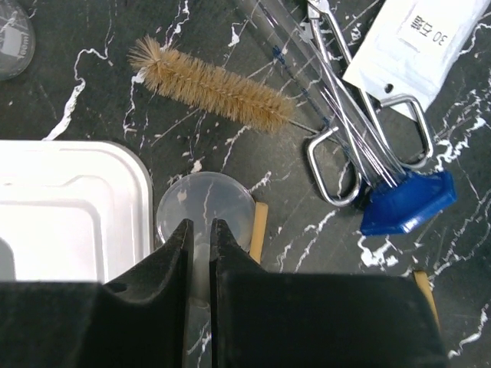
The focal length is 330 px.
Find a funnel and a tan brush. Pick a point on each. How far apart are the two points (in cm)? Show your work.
Funnel: pixel (205, 205), depth ≈ 22.3 cm
Tan brush: pixel (212, 86), depth ≈ 18.9 cm
Gap in the image plane ≈ 7.0 cm
Depth gap = 22.3 - 18.9 = 3.4 cm
Distance = sqrt(gap in the image plane^2 + depth gap^2) = sqrt(7.0^2 + 3.4^2) = 7.8 cm
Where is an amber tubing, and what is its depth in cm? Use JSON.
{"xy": [258, 231], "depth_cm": 22.2}
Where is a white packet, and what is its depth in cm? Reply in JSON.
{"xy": [412, 42], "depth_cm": 19.1}
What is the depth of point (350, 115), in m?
0.206
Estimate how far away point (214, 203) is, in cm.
22.3
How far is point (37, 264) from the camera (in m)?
0.224
